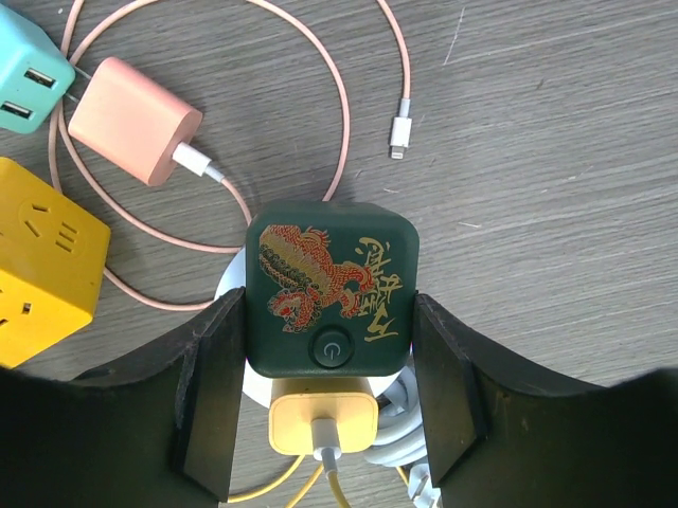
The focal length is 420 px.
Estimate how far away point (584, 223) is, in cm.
22.7
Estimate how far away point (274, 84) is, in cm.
20.7
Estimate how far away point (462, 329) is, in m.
0.10
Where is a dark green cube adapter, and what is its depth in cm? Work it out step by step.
Location: (333, 265)
Edge pixels: (246, 289), (414, 289)
Span in pixels = 414 − 246 = 168 px
Actual span ≈ 5.4 cm
Distance = focal length × actual span / span in pixels = 420 × 5.4 / 168 = 13.5 cm
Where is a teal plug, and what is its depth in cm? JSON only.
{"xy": [36, 74], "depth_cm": 17.5}
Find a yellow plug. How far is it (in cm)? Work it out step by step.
Location: (304, 401)
Edge pixels: (269, 416), (377, 416)
Span in pixels = 377 − 269 = 108 px
Actual span ≈ 4.2 cm
Distance = focal length × actual span / span in pixels = 420 × 4.2 / 108 = 16.3 cm
